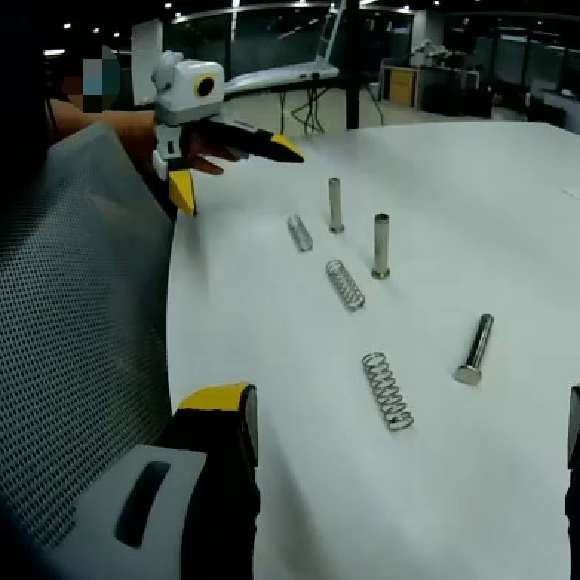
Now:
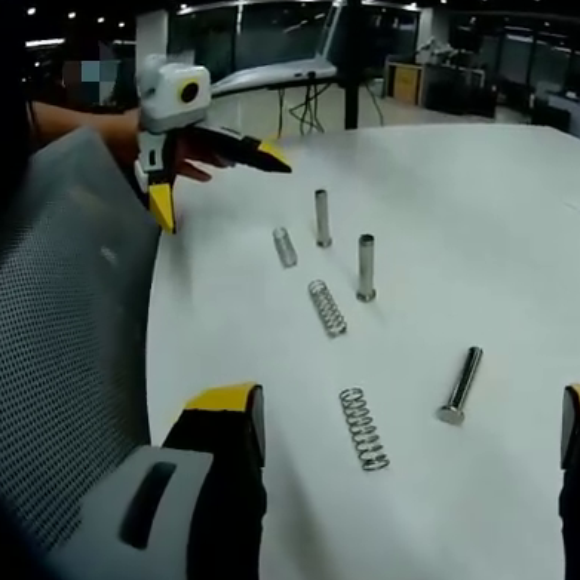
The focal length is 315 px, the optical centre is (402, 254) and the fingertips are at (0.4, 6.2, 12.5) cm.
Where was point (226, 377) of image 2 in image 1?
[243, 361]
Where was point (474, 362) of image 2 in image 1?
[487, 328]
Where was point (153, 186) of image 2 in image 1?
[174, 171]
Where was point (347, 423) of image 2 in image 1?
[371, 386]
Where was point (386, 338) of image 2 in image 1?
[402, 310]
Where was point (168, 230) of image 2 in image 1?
[188, 214]
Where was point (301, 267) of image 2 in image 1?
[317, 251]
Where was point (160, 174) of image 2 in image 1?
[180, 161]
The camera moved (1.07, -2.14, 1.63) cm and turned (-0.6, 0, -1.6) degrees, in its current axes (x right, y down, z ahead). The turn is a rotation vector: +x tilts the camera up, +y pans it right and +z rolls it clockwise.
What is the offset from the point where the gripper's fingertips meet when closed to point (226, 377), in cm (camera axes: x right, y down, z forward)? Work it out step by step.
Match in image 1: (243, 361)
Lens distortion: too large to triangulate
Depth: about 18.2 cm
Right of the camera: about -12.2 cm
Down from the camera: about 8.5 cm
From the fingertips = (right, down, depth) - fingertips = (-12.2, 8.5, 18.2) - (0.4, 6.2, 12.5) = (-12.6, 2.3, 5.7) cm
Between the fingers? no
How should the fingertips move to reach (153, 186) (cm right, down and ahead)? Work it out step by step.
Match in image 1: (174, 171)
Lens distortion: too large to triangulate
Depth: about 19.9 cm
Right of the camera: about -20.9 cm
Down from the camera: about -5.8 cm
From the fingertips = (right, down, depth) - fingertips = (-20.9, -5.8, 19.9) - (0.4, 6.2, 12.5) = (-21.3, -12.0, 7.4) cm
Between the fingers? no
